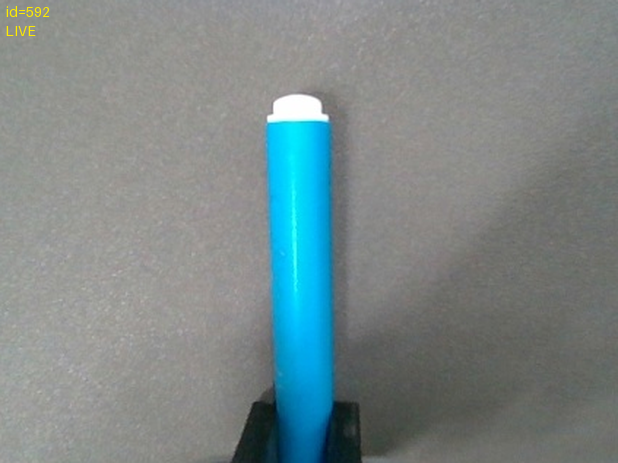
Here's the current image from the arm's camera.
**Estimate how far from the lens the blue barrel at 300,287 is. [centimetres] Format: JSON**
{"estimate_cm": 13.6}

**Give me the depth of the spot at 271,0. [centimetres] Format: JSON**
{"estimate_cm": 14.3}

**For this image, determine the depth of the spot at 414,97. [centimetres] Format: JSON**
{"estimate_cm": 14.3}

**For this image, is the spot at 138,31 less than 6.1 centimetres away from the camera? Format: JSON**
{"estimate": false}

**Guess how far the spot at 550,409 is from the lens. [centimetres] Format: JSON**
{"estimate_cm": 15.0}

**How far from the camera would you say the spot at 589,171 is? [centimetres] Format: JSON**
{"estimate_cm": 14.2}

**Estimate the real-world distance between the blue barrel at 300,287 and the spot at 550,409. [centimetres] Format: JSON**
{"estimate_cm": 7.7}

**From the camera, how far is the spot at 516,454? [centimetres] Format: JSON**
{"estimate_cm": 15.2}

